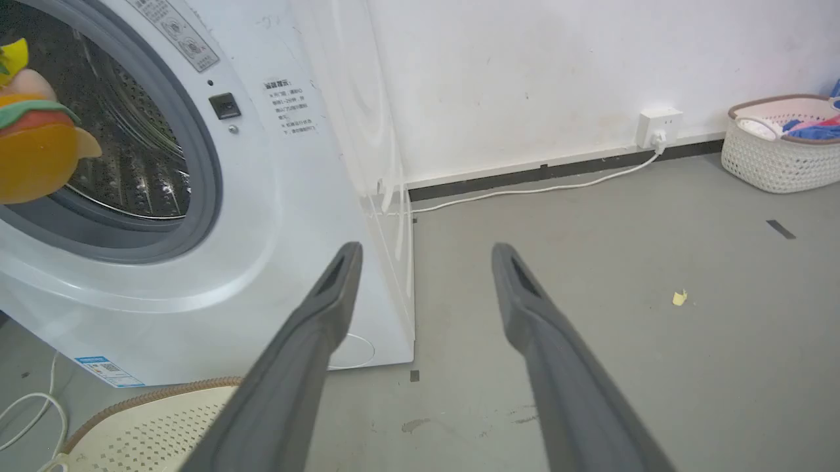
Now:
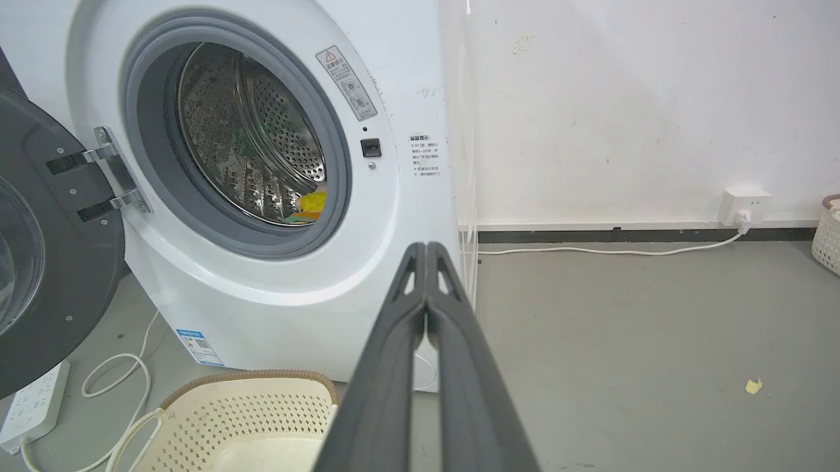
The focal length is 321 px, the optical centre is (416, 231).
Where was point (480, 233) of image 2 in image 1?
[411, 191]
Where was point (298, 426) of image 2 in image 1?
hidden
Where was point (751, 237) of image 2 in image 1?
[667, 156]
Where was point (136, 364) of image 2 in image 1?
[47, 403]
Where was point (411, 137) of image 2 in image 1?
[266, 85]
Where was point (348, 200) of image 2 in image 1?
[220, 177]
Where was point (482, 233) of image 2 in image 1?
[412, 190]
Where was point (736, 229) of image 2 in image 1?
[653, 150]
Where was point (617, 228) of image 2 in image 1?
[544, 165]
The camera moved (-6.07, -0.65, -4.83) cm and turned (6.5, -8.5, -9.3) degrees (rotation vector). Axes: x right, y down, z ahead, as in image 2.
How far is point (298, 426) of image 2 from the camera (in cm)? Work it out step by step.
Same point in image 1: hidden, so can't triangulate
Depth by eye ≈ 56.4 cm
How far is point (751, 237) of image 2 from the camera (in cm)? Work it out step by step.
Same point in image 1: (667, 156)
Lens distortion: too large to triangulate
Depth by eye ≈ 84.5 cm
